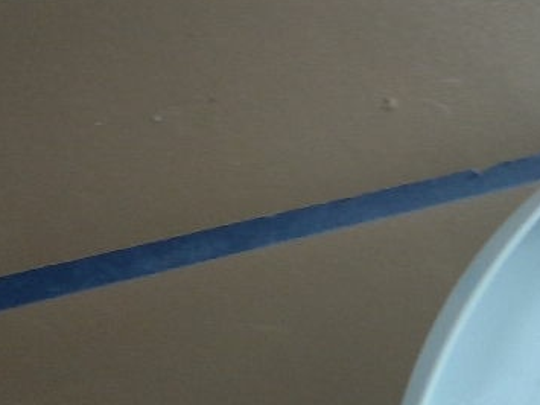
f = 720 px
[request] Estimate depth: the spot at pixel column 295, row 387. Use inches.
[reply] 9.3 in
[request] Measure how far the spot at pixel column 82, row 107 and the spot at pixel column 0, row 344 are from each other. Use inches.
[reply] 2.9 in
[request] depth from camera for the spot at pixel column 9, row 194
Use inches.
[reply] 8.6 in
